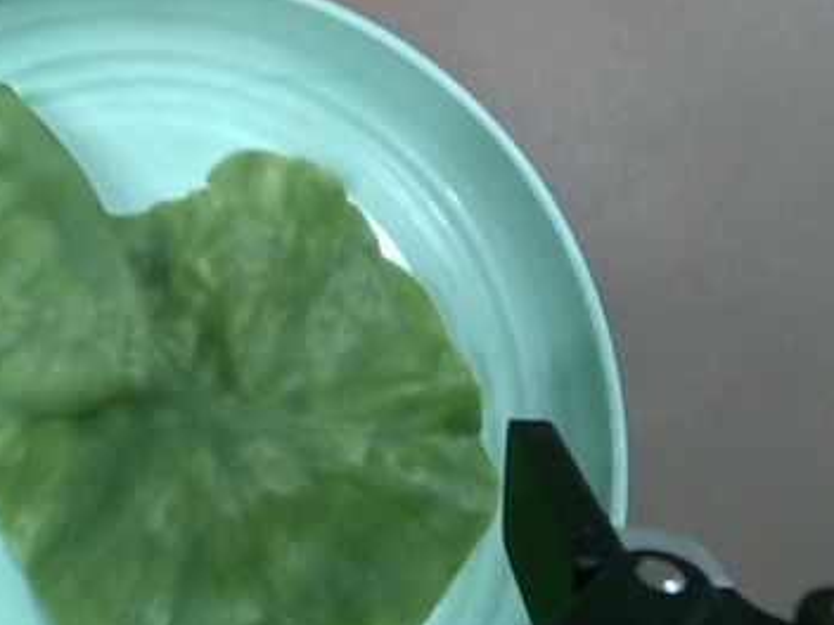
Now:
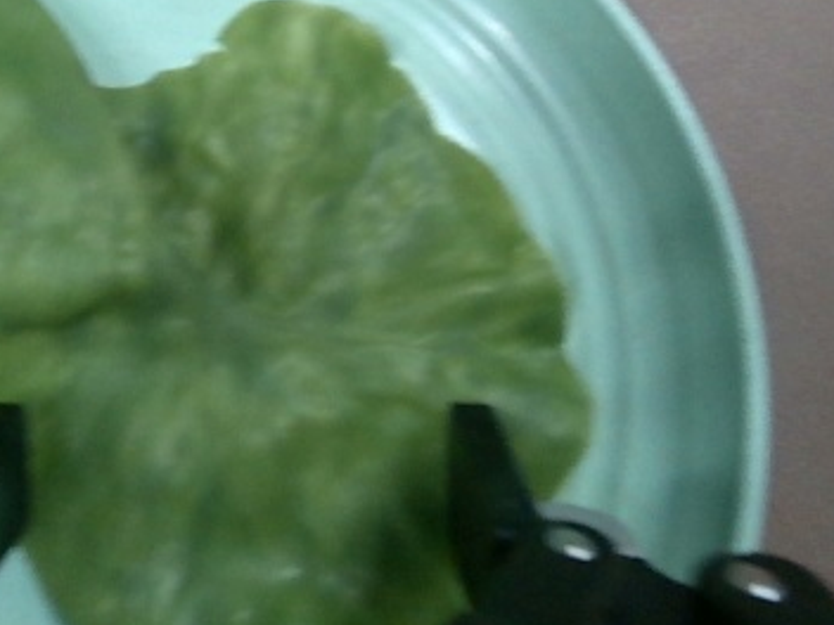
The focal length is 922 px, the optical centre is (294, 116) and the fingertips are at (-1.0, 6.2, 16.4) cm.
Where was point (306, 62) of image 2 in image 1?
[277, 203]
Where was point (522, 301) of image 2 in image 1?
[443, 400]
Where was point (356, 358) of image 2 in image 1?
[312, 444]
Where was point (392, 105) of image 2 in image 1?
[345, 233]
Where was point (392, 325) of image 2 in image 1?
[340, 417]
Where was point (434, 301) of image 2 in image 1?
[374, 398]
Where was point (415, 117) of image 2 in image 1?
[364, 243]
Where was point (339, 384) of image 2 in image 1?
[298, 465]
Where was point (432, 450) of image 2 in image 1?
[371, 518]
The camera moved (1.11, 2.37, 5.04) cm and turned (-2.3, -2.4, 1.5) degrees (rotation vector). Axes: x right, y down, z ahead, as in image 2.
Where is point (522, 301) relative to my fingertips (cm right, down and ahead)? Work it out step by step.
In image 1: (443, 400)
Lens distortion: small
Without the rotation = (443, 400) rotated by (2.3, 2.4, -1.5) degrees = (488, 358)
Shift in y = 358 − 301 = 57 px
Pixels from centre = 358 − 116 = 242 px
Depth = (focal length × move down − pixels from centre × move ahead) / shift = (922 × 2.37 − 242 × 5.04) / 57 = (2185.14 − 1219.68) / 57 = 965.46 / 57 = 16.9 cm
Right of the camera = (x − centre x) × depth / focal length = (522 − 294) × 16.9 / 922 = 4.2 cm
Down from the camera = (y − centre y) × depth / focal length = (301 − 116) × 16.9 / 922 = 3.4 cm
From the fingertips = (right, down, depth) − fingertips = (4.2, 3.4, 16.9) − (-1.0, 6.2, 16.4) = (5.2, -2.8, 0.5) cm
Would the fingertips close on that exact spot? no
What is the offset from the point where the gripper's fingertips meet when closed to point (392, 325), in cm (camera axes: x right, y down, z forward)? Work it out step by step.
In image 1: (340, 417)
Lens distortion: small
Without the rotation = (340, 417) rotated by (2.3, 2.4, -1.5) degrees = (385, 376)
Shift in y = 376 − 325 = 51 px
Pixels from centre = 376 − 116 = 260 px
Depth = (focal length × move down − pixels from centre × move ahead) / shift = (922 × 2.37 − 260 × 5.04) / 51 = (2185.14 − 1310.4) / 51 = 874.74 / 51 = 17.2 cm
Right of the camera = (x − centre x) × depth / focal length = (392 − 294) × 17.2 / 922 = 1.8 cm
Down from the camera = (y − centre y) × depth / focal length = (325 − 116) × 17.2 / 922 = 3.9 cm
From the fingertips = (right, down, depth) − fingertips = (1.8, 3.9, 17.2) − (-1.0, 6.2, 16.4) = (2.8, -2.3, 0.8) cm
Would the fingertips close on that exact spot? no
